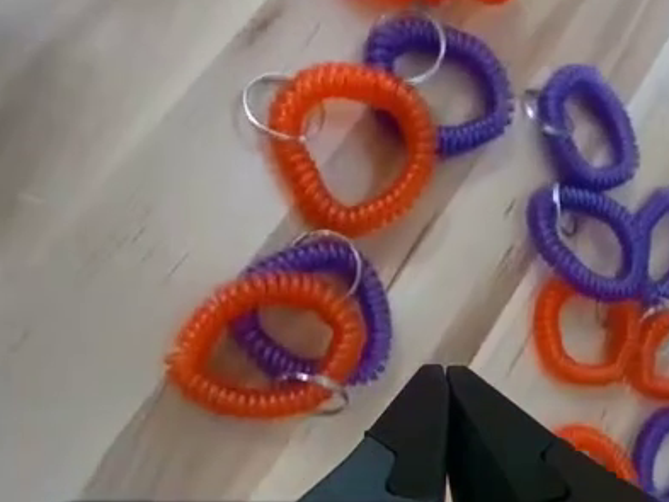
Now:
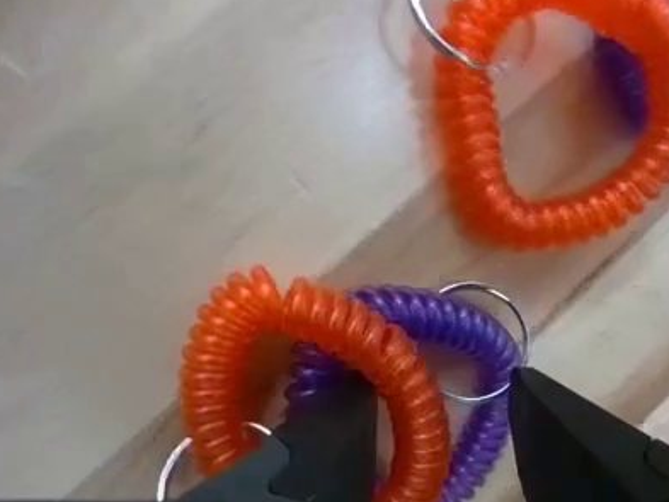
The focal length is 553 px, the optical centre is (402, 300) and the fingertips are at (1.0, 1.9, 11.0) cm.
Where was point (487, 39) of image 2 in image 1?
[295, 123]
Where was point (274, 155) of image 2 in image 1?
[193, 215]
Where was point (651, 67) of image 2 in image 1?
[396, 115]
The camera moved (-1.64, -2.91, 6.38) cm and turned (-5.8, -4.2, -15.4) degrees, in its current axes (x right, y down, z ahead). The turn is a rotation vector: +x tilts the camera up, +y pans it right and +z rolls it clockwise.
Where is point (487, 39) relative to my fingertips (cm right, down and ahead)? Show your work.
Same point in image 1: (295, 123)
Lens distortion: small
Corrected for the turn = (295, 123) rotated by (5.8, 4.2, 15.4) degrees = (392, 44)
Shift in x = 392 - 487 = -95 px
Pixels from centre = 392 - 402 = -10 px
Depth = (focal length · move right - pixels from centre · move ahead) / shift = (553 · (-1.64) - (-10) · 6.38) / (-95) = (-906.92 - (-63.8)) / (-95) = -843.12 / (-95) = 8.9 cm
Right of the camera = (x - centre x) · depth / focal length = (487 - 402) · 8.9 / 553 = 1.4 cm
Down from the camera = (y - centre y) · depth / focal length = (39 - 300) · 8.9 / 553 = -4.2 cm
Offset = (right, down, depth) - fingertips = (1.4, -4.2, 8.9) - (1.0, 1.9, 11.0) = (0.4, -6.1, -2.1) cm
Between the fingers? no
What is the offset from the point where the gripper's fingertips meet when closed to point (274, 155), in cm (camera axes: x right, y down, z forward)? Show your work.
Same point in image 1: (193, 215)
Lens distortion: small
Corrected for the turn = (193, 215) rotated by (5.8, 4.2, 15.4) degrees = (270, 112)
Shift in y = 112 - 155 = -43 px
Pixels from centre = 112 - 300 = -188 px
Depth = (focal length · move down - pixels from centre · move ahead) / shift = (553 · (-2.91) - (-188) · 6.38) / (-43) = (-1609.23 - (-1199.44)) / (-43) = -409.79 / (-43) = 9.5 cm
Right of the camera = (x - centre x) · depth / focal length = (274 - 402) · 9.5 / 553 = -2.2 cm
Down from the camera = (y - centre y) · depth / focal length = (155 - 300) · 9.5 / 553 = -2.5 cm
Offset = (right, down, depth) - fingertips = (-2.2, -2.5, 9.5) - (1.0, 1.9, 11.0) = (-3.2, -4.4, -1.5) cm
Between the fingers? no
